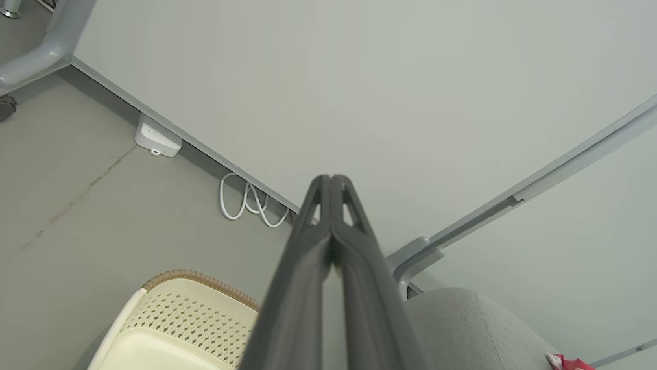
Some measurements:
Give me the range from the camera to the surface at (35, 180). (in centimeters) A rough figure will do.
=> The depth is 51 centimeters.
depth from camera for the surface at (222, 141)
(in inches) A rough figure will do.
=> 28 inches, roughly.
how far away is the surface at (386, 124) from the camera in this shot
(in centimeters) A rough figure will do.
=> Approximately 68 centimeters.
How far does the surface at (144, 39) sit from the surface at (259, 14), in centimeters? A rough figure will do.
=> Looks like 23 centimeters.
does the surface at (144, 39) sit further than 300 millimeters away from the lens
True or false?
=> true
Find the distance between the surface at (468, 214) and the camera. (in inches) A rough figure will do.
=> It's 33 inches away.
